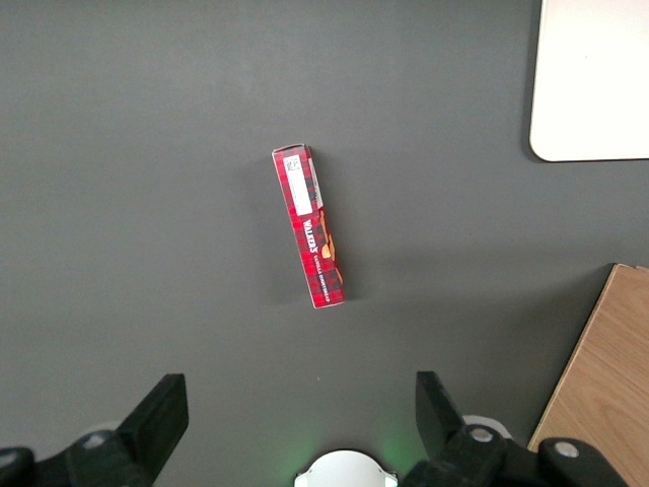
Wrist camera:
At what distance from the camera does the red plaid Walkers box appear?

0.491 metres

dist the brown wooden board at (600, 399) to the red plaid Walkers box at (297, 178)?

0.520 metres

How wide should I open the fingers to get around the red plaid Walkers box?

0.043 metres

